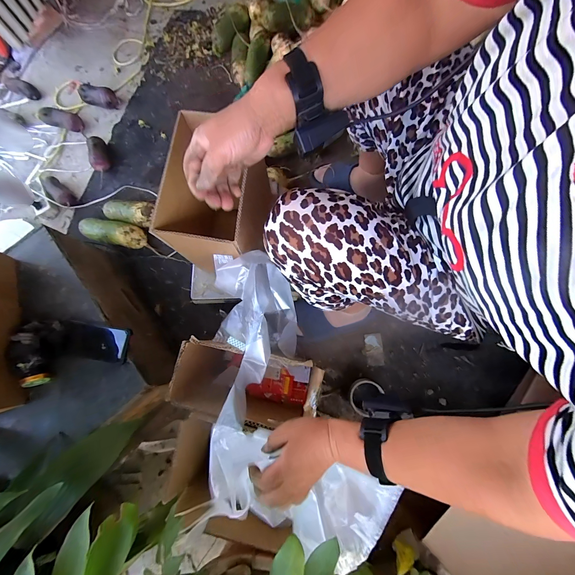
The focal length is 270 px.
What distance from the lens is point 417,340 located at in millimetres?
721

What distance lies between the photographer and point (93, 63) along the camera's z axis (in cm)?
95.7

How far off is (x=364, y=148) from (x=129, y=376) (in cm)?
71.6

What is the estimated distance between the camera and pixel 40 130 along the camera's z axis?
3.047 ft

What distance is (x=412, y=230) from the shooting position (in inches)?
15.02

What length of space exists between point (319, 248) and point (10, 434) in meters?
0.78

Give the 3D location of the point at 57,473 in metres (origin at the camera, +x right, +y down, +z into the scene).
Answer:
(-0.416, 0.337, 0.483)

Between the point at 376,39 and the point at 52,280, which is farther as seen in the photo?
the point at 52,280

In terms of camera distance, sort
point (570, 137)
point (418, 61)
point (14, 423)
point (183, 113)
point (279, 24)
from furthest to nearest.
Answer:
point (279, 24), point (14, 423), point (183, 113), point (418, 61), point (570, 137)

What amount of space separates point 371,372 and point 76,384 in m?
0.69

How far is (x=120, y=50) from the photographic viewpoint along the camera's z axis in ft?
3.11

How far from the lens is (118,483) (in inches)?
27.89

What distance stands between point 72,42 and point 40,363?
1.15m

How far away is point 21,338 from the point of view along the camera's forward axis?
538 millimetres

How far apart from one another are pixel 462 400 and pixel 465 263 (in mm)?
562

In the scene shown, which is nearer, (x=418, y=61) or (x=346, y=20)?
(x=346, y=20)

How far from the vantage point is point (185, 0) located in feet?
3.11

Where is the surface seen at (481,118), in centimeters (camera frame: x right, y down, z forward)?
(16.7, -14.5, 23.0)

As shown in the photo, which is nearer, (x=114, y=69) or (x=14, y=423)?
(x=14, y=423)

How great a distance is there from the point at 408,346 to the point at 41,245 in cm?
96.0

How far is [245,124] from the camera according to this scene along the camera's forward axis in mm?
311

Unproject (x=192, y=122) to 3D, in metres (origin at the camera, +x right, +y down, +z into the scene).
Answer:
(-0.180, -0.313, 0.507)

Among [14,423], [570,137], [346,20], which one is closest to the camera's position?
[570,137]
